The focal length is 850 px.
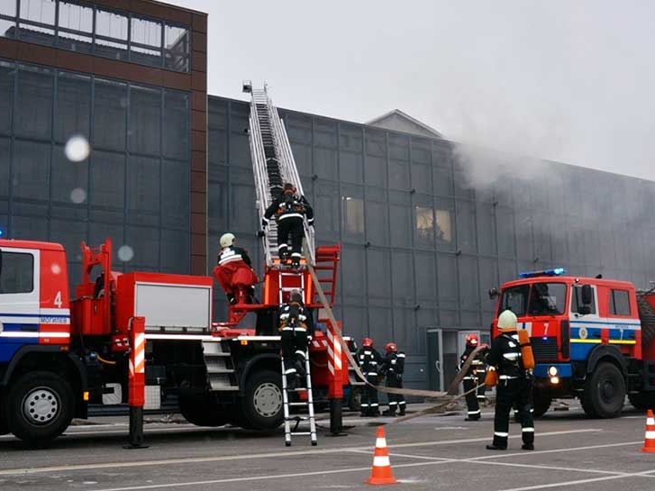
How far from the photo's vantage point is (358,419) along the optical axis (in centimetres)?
1853

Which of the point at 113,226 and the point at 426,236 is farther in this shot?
the point at 426,236

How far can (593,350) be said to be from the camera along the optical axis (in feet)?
54.5

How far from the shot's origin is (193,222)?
2326cm

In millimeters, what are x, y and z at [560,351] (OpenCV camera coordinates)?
(4428, 2018, 16034)

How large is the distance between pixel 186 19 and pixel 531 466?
18.5 metres

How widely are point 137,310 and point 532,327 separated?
7865mm

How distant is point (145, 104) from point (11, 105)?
3.55m

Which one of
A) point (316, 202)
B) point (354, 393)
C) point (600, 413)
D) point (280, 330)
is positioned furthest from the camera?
point (316, 202)

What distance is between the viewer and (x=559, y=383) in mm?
16253

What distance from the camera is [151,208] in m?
22.8

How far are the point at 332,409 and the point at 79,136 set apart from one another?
1189 cm

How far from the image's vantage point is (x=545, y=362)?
53.2 feet

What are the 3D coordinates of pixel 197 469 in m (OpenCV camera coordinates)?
(-1.40, 2.42, 9.13)

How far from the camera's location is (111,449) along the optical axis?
1196cm

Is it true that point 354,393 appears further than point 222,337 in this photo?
Yes

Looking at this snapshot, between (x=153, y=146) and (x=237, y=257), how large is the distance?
938 cm

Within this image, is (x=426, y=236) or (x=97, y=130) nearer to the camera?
(x=97, y=130)

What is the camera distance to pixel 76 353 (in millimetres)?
12892

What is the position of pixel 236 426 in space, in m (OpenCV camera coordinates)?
(-1.66, 3.29, 15.41)

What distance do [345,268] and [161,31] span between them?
350 inches

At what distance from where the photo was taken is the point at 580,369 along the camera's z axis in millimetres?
16344

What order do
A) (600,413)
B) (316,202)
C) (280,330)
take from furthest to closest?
(316,202) → (600,413) → (280,330)
